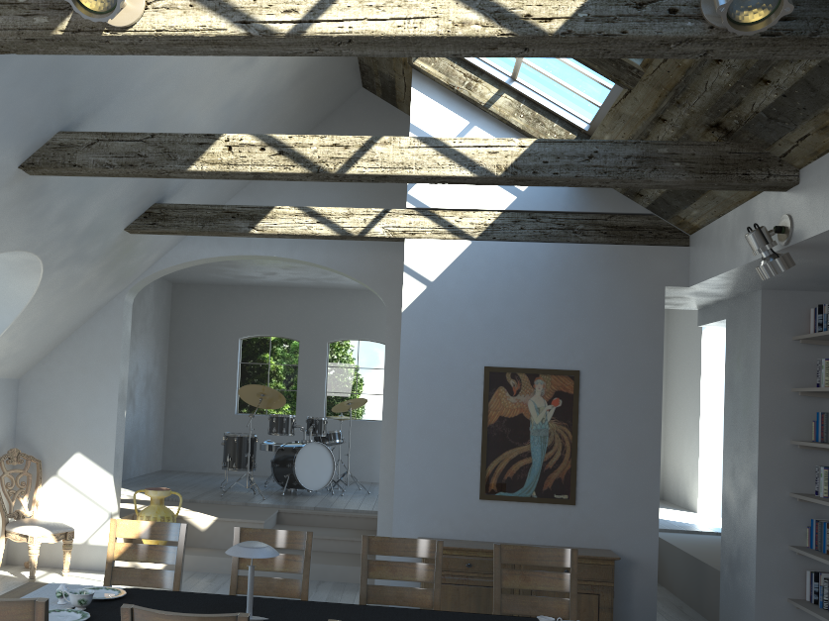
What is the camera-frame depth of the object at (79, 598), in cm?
410.1
